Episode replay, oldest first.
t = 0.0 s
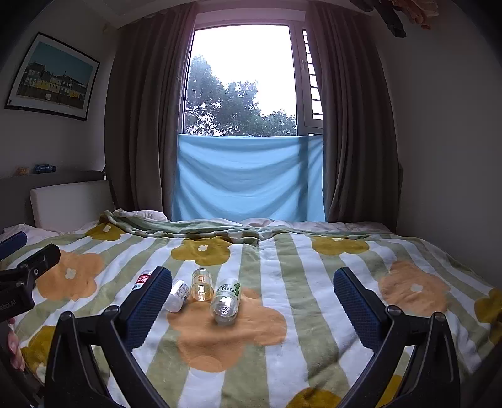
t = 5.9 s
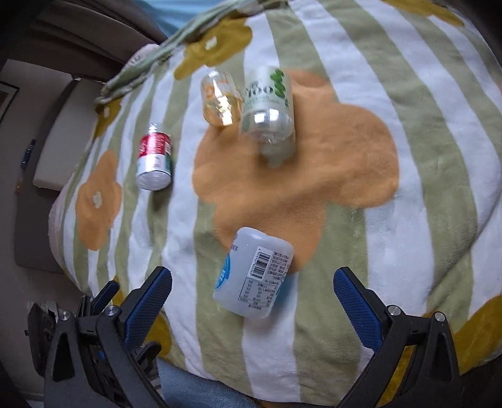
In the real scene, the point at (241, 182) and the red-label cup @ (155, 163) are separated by 0.154 m, point to point.
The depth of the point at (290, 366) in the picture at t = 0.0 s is 0.247 m.
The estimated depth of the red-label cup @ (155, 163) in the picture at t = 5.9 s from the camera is 0.277 m.
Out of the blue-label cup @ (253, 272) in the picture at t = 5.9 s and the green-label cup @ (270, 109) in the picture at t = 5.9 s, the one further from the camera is the green-label cup.
